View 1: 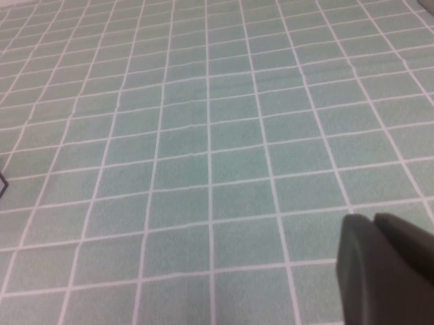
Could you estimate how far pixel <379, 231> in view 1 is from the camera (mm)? 103 mm.
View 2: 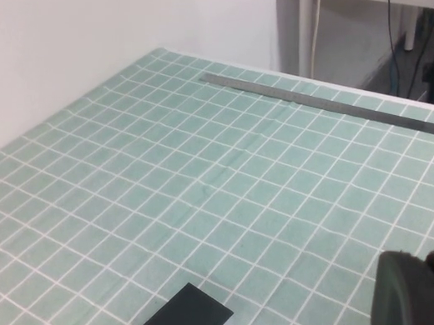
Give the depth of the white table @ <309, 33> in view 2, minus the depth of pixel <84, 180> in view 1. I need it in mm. 1173 mm.
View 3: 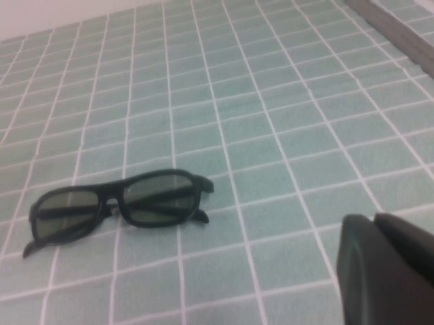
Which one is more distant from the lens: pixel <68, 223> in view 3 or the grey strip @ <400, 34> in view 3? The grey strip @ <400, 34> in view 3.
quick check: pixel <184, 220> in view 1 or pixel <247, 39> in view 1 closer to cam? Pixel <184, 220> in view 1.
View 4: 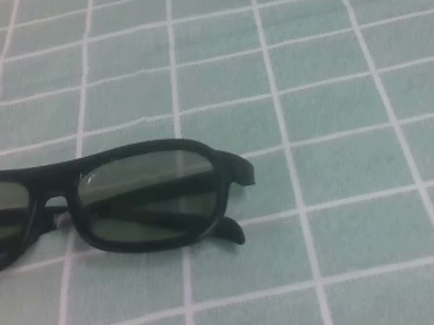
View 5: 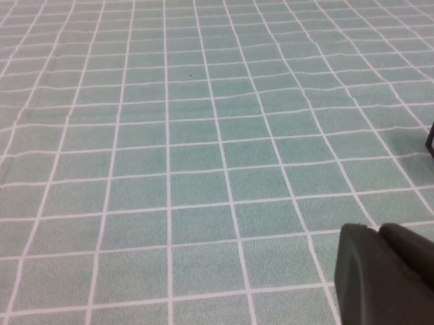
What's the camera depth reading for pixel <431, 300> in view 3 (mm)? 73 mm.
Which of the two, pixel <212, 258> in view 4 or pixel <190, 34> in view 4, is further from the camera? Pixel <190, 34> in view 4.
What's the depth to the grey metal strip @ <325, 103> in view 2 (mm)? 836 mm.
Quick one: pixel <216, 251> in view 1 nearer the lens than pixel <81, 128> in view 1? Yes.
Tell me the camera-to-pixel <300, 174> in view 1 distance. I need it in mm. 320 mm.
